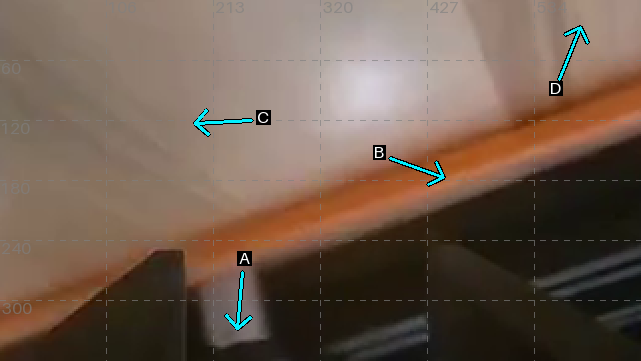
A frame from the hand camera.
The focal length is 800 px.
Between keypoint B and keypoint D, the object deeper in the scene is keypoint B.
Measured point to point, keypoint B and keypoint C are 2.0 inches apart.
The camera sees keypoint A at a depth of 6.0 inches.
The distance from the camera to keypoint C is 4.6 inches.
